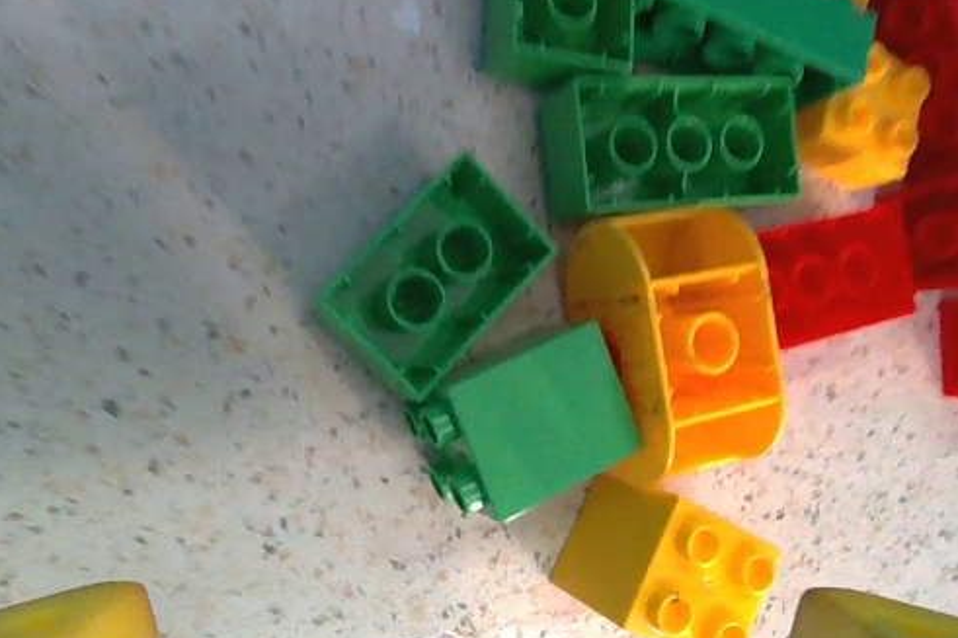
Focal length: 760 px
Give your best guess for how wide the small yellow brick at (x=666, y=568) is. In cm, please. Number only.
3.1
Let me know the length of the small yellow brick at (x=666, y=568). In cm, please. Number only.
4.8
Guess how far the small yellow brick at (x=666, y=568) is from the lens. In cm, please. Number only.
16.6
